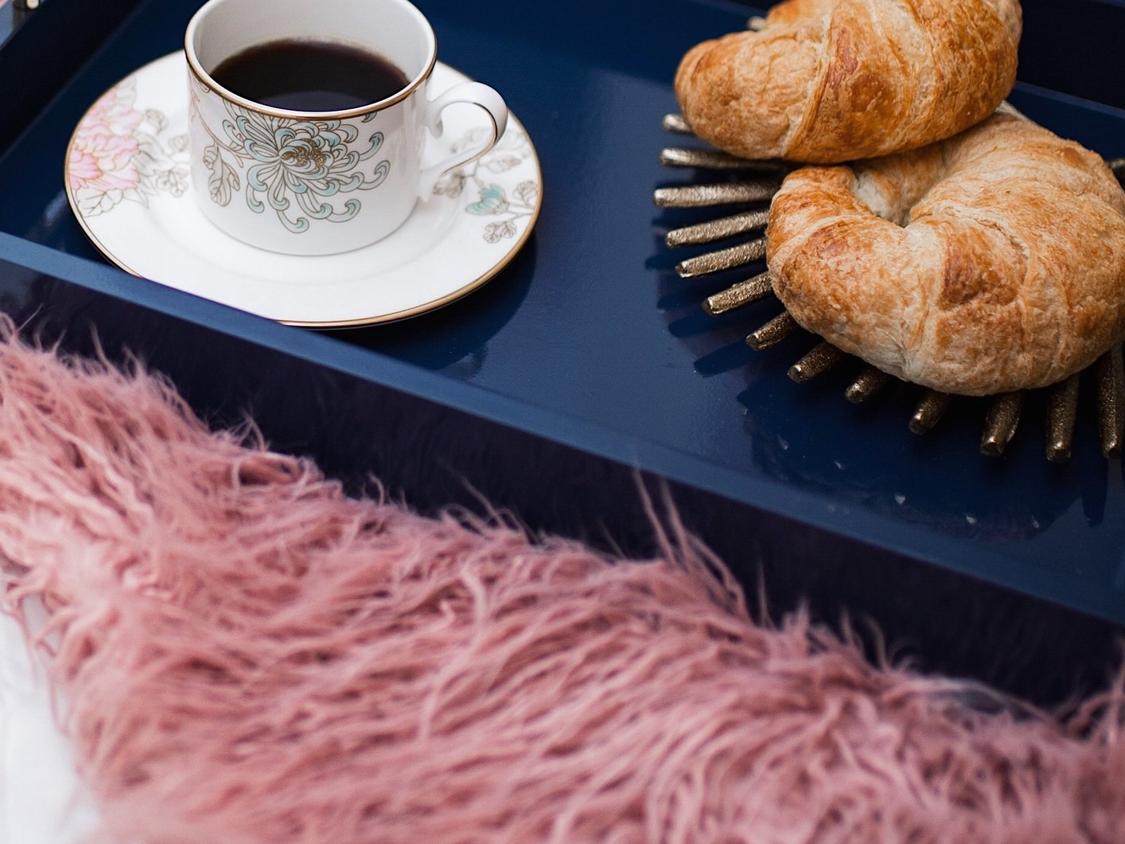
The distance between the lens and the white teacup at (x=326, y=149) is 31.3in.
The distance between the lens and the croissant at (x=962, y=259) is 30.1in.
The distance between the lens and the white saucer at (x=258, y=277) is 32.2in.
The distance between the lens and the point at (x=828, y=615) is 29.1in.
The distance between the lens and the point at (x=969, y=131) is 33.3in.
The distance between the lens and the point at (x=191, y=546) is 29.7in.
